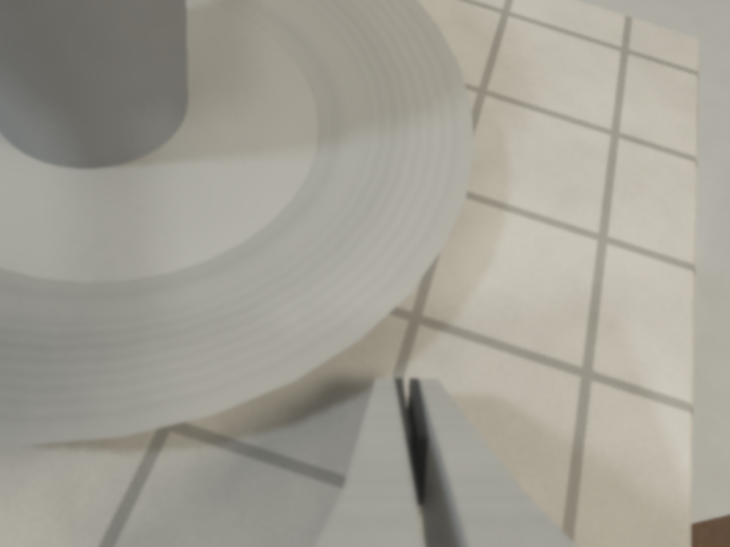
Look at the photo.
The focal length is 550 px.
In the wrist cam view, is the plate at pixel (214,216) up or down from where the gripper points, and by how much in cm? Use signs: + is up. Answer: 2.8
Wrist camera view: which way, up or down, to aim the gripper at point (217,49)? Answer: up
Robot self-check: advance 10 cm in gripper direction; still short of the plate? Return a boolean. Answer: False
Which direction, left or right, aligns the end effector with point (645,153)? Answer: right
